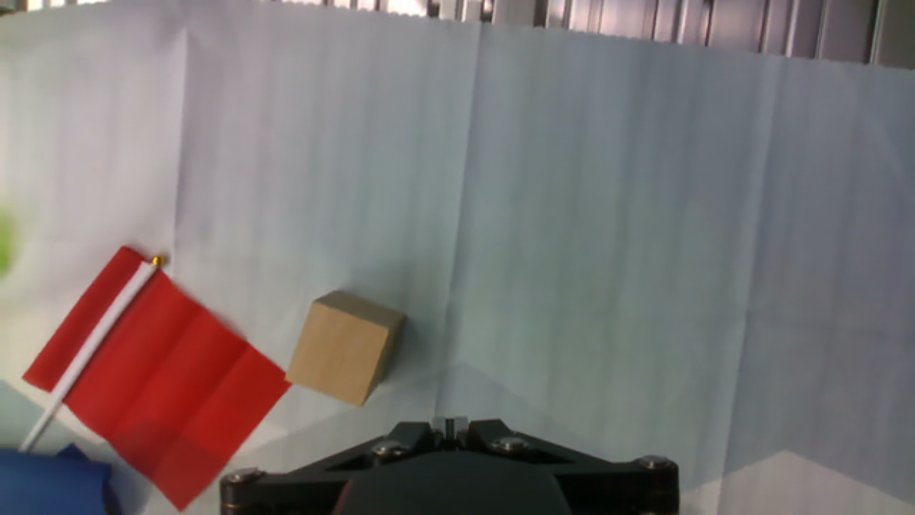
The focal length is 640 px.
If I nudge the red flag away from the cube at x=350, y=328, which way does it travel in the photo, right or left?
(A) left
(B) right
-> A
Using column numbers that increase to the right, is the column of the cube at x=350, y=328 the bigger number compared with the red flag?
(A) no
(B) yes
-> B
